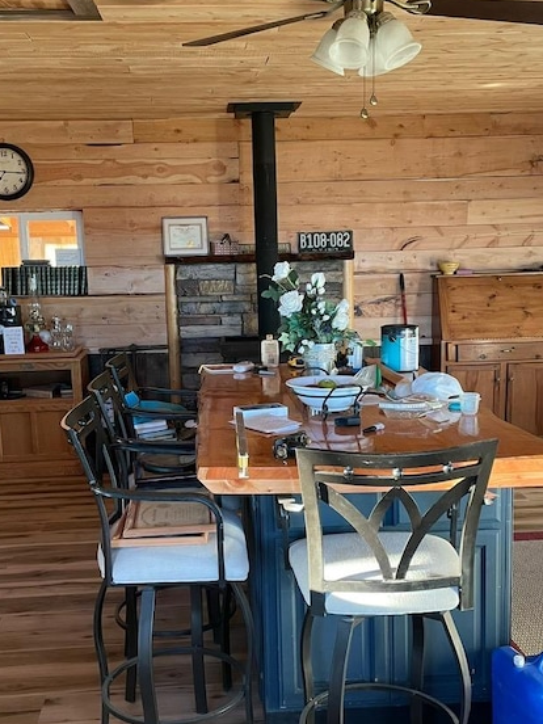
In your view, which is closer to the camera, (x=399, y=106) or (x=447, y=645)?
(x=447, y=645)

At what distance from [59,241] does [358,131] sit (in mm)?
2395

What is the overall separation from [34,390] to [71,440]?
3.84m

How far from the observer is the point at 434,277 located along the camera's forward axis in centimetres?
657

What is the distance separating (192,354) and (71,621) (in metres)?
3.00

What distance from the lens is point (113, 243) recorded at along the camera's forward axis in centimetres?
646

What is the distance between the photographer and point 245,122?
638cm

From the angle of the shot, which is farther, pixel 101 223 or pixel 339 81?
pixel 101 223

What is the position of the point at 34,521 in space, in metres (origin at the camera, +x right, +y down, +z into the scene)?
(-1.40, 0.94, 5.06)

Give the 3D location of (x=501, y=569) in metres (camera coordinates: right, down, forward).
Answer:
(0.70, 0.63, 2.62)

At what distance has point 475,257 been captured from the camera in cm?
670

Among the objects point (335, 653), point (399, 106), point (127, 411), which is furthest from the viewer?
point (399, 106)

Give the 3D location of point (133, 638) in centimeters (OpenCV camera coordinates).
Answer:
(-50, 100, 311)

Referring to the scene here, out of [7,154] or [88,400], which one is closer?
[88,400]

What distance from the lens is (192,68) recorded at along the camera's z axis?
14.9 ft

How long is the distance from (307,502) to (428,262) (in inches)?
195

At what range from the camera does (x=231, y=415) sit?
120 inches

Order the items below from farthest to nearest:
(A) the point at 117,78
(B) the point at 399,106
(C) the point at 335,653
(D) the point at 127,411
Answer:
(B) the point at 399,106 > (A) the point at 117,78 > (D) the point at 127,411 > (C) the point at 335,653

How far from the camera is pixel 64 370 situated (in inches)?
250

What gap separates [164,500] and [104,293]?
4.25 meters

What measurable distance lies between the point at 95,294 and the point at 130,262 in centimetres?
36

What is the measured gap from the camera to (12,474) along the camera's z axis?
603cm

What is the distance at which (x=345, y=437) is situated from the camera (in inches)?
101
